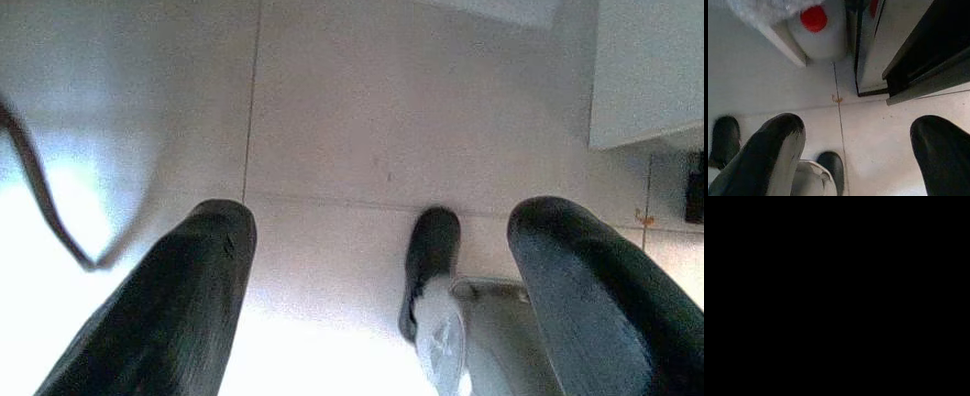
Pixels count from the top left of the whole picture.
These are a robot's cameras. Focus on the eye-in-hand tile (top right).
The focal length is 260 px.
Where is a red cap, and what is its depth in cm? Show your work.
Pixel: (819, 28)
Edge pixels: (802, 25), (826, 14)
Size in the image = √((826 - 802)² + (25 - 14)²) = 26 px
True size ≈ 4.1 cm
Depth = focal length × true size / size in the image = 260 × 4.1 / 26 = 41.0 cm
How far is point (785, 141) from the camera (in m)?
0.08
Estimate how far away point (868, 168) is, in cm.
61.8
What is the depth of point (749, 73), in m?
0.64
